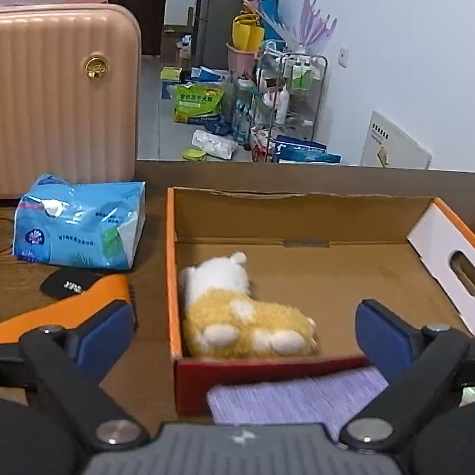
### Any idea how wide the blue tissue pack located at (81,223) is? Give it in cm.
Best guess: 8.6 cm.

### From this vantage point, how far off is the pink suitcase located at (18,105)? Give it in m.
That's 0.421 m.

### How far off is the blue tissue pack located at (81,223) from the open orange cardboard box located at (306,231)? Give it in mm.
Looks like 246 mm.

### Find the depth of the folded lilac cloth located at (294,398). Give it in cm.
It's 23.8 cm away.

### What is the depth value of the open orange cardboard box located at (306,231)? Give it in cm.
Its depth is about 48.9 cm.

